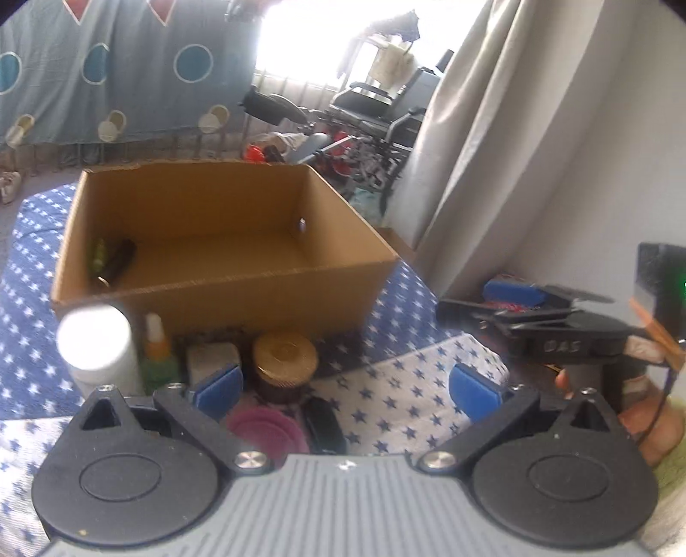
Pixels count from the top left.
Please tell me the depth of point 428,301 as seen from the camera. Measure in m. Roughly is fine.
0.49 m
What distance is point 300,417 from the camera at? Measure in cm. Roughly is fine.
28 cm
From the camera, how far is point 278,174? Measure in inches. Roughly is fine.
17 in
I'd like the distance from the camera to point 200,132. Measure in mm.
1593 mm
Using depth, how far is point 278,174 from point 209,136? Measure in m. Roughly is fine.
1.66 m
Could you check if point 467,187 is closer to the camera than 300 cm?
yes
